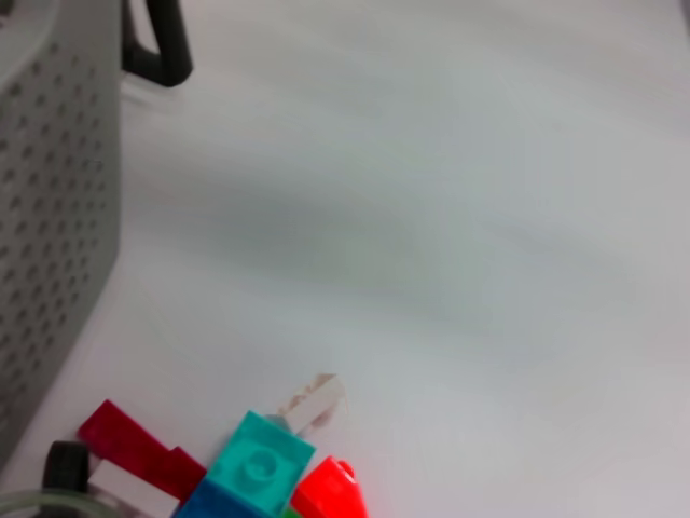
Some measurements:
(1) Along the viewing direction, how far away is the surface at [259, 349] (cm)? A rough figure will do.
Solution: 29cm.
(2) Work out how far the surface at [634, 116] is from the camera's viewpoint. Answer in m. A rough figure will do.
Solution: 0.49m.
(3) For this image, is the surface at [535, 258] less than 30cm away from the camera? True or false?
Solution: False.
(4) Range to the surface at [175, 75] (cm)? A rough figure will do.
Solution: 36cm.
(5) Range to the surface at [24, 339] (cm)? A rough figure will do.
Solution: 21cm.
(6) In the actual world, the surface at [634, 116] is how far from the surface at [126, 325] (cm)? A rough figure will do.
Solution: 40cm.
